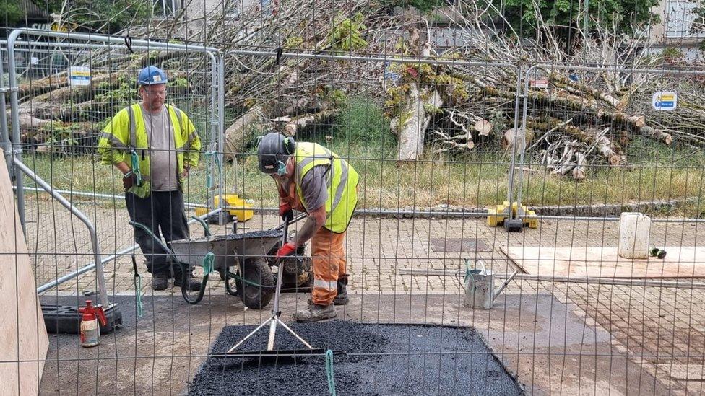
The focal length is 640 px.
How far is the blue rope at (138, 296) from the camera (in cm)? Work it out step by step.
Endpoints: (137, 275), (140, 317)
True size: about 32.0 cm
Size in the image = sqrt((140 - 137)^2 + (317 - 275)^2) = 42 px
Depth = focal length * true size / size in the image = 640 * 32.0 / 42 = 487.6 cm
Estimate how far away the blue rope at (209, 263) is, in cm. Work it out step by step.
Endpoints: (209, 252), (208, 275)
True size: about 17.8 cm
Size in the image = sqrt((209 - 208)^2 + (275 - 252)^2) = 23 px
Depth = focal length * true size / size in the image = 640 * 17.8 / 23 = 495.3 cm
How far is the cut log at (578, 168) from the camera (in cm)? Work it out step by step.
Endpoints: (579, 151), (577, 180)
True size: about 38.3 cm
Size in the image = sqrt((579 - 577)^2 + (180 - 151)^2) = 29 px
Depth = focal length * true size / size in the image = 640 * 38.3 / 29 = 845.2 cm
